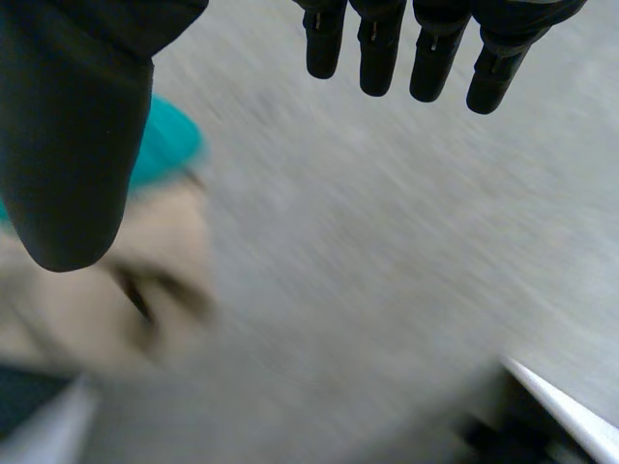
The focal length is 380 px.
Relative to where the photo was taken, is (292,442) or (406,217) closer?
(406,217)

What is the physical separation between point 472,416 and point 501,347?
259mm

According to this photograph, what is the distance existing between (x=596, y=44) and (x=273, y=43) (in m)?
0.61

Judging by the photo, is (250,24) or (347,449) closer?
(250,24)

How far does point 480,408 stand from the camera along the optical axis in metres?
1.10

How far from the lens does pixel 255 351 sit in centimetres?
83.1

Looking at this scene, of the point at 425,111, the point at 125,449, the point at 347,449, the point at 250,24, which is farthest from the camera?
the point at 347,449

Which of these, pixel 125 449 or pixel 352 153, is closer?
pixel 352 153

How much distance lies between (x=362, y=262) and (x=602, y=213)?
1.953 ft

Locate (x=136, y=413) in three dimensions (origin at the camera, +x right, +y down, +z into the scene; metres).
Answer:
(-0.373, 0.407, 0.834)

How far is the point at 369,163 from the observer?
0.70 metres

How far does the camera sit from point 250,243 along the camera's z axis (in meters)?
0.72

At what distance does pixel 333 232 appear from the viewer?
74.8 cm

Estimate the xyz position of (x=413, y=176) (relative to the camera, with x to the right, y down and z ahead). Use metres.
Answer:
(0.207, -0.101, 0.736)

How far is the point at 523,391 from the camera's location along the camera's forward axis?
110.0 centimetres

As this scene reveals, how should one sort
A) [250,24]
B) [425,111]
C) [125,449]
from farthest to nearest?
[125,449] > [425,111] > [250,24]

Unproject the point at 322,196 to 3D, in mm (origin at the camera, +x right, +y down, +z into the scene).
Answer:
(30, -60, 711)

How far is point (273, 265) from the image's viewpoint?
74.9 cm

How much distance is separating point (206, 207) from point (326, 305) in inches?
13.17

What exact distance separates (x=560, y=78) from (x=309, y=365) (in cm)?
78.8

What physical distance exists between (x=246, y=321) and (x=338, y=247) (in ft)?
0.80

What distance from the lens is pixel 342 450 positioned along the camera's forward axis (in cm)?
104.9

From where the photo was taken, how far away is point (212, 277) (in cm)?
73.0
